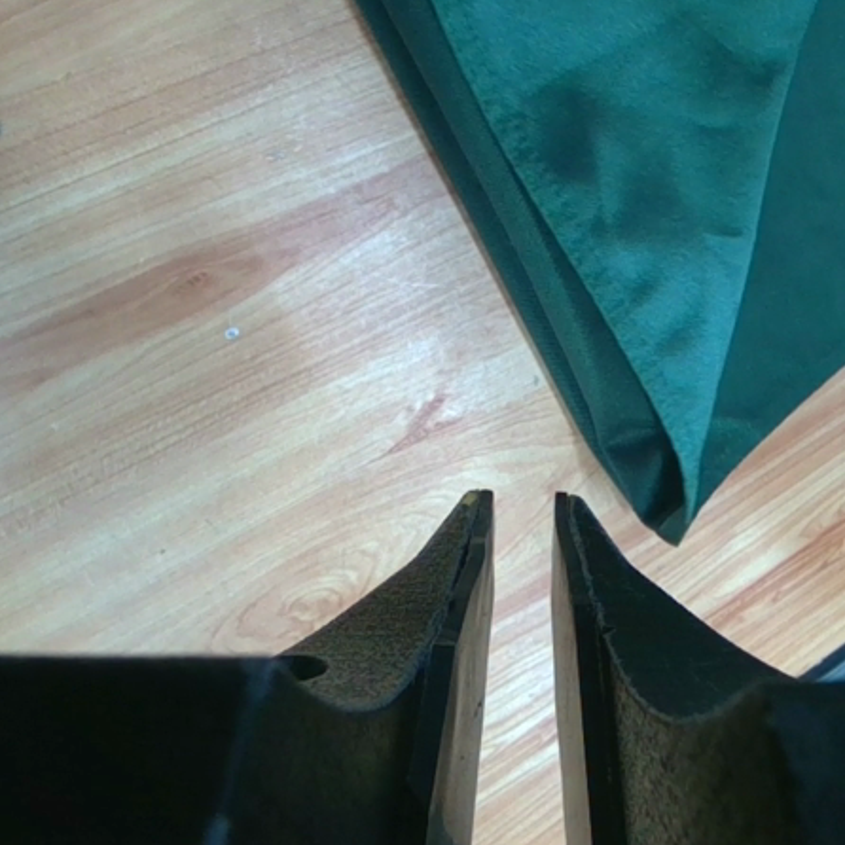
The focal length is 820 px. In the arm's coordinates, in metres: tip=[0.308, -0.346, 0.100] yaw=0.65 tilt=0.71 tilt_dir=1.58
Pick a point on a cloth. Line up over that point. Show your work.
Cloth: pixel (741, 127)
Spot straight below the gripper: (372, 378)
Offset right in the picture ≈ 0.122 m
Offset up in the picture ≈ 0.068 m
Picture right, in the arm's axes = (cos(yaw), sin(yaw)) = (cos(0.65), sin(0.65)) = (0.796, 0.605)
Picture up, in the arm's axes = (-sin(yaw), cos(yaw)) = (-0.605, 0.796)
Move = offset right · picture right + offset up · picture up = 0.122 · (0.796, 0.605) + 0.068 · (-0.605, 0.796) = (0.056, 0.128) m
Goal = tip + move = (0.308, -0.346) + (0.056, 0.128) = (0.364, -0.218) m
Distance to move = √(0.056² + 0.128²) = 0.140 m
Lined up before the move (within 0.02 m)? 0.140 ≥ 0.02, so no
